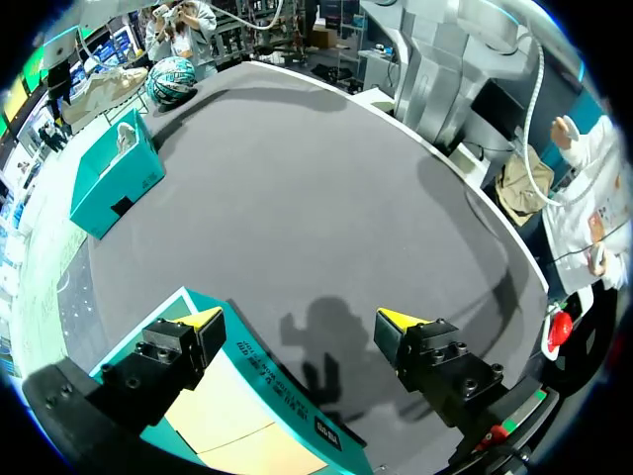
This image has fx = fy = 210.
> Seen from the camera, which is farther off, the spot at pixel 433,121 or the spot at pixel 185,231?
the spot at pixel 433,121
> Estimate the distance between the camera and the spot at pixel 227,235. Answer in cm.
roughly 38.5 cm
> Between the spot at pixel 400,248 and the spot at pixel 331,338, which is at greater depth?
the spot at pixel 400,248
